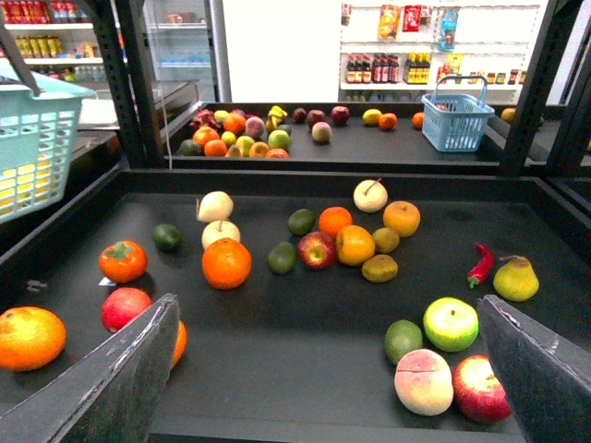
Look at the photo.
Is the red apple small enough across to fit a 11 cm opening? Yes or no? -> yes
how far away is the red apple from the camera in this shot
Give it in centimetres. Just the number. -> 74
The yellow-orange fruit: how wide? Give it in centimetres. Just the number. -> 8
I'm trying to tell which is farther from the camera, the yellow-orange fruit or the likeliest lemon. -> likeliest lemon
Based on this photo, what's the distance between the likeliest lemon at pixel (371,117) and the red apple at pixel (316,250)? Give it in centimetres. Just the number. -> 111
